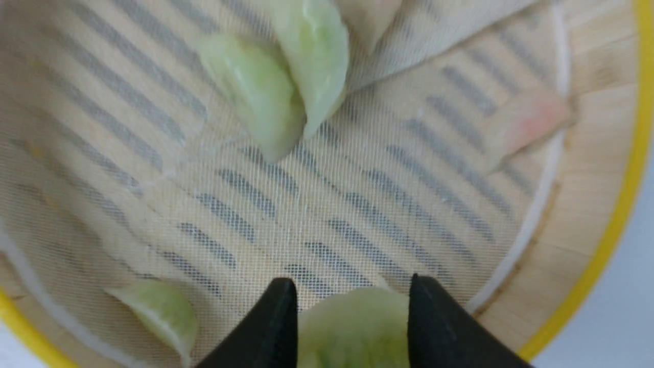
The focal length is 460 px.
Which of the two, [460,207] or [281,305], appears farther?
[460,207]

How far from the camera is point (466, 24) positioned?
186mm

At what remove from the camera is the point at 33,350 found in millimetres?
151

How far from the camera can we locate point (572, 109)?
0.643ft

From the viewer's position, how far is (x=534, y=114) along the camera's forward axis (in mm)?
195

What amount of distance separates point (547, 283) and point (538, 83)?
0.085 meters

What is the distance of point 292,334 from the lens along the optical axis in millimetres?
105

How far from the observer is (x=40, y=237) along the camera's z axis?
170mm

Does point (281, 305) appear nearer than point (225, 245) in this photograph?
Yes

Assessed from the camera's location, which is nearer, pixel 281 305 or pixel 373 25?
pixel 281 305

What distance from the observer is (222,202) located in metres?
0.186

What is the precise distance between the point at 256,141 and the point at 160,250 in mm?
58

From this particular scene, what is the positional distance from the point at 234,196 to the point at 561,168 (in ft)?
0.453

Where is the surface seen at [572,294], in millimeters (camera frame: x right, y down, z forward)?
(96, 42, 190)

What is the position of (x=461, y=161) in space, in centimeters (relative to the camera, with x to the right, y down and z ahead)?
(5.3, -1.3, 19.7)

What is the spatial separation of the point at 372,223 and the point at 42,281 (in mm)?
125

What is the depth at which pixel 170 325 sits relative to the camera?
0.581 feet
